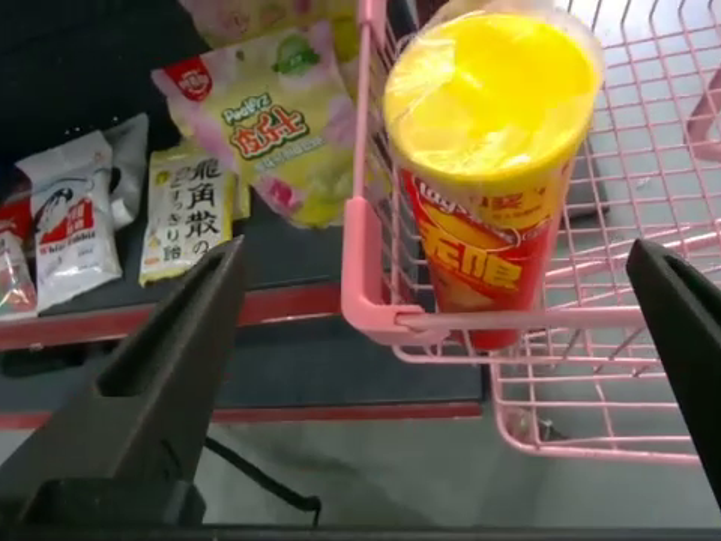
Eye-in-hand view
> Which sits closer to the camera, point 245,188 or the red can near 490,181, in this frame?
The red can near 490,181
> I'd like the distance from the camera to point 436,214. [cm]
19.0 centimeters
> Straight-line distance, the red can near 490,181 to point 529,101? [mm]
27 millimeters
